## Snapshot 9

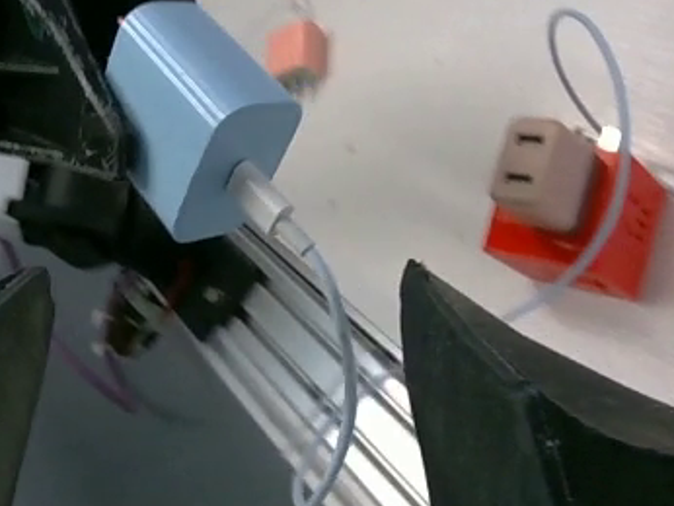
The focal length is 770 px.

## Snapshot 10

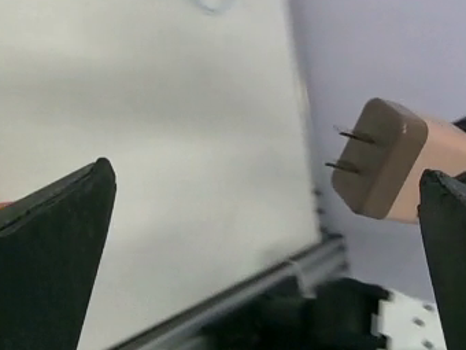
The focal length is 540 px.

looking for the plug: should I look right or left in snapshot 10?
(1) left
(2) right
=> 2
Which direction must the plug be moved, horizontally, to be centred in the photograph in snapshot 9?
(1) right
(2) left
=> 2
